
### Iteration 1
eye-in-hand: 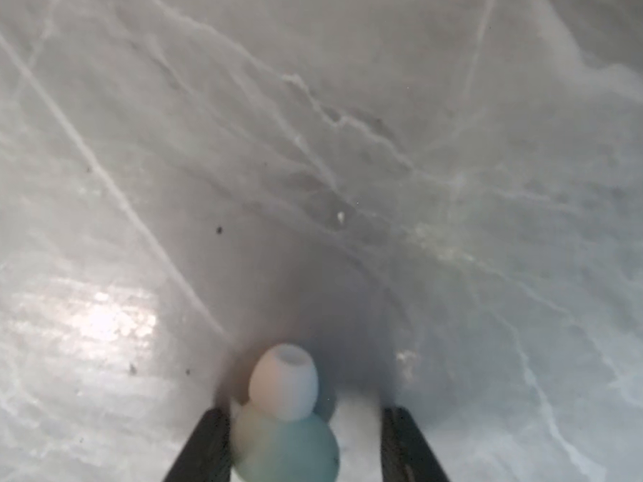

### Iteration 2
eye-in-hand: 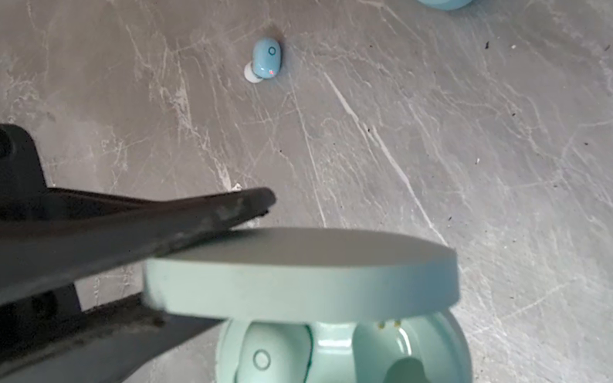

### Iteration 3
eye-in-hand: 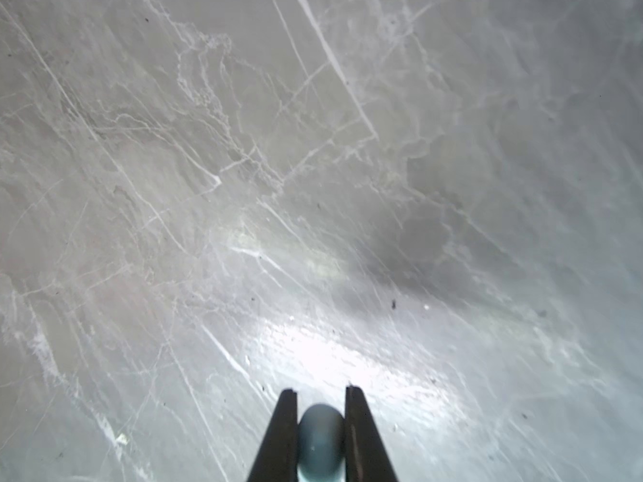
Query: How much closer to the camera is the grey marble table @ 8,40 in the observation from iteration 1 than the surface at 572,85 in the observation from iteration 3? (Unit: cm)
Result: 3.1
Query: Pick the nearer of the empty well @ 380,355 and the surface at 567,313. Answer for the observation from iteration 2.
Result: empty well @ 380,355
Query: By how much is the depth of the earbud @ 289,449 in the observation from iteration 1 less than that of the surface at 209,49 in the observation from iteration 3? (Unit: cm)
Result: 3.7
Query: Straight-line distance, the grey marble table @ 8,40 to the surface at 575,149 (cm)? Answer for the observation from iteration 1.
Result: 9.6
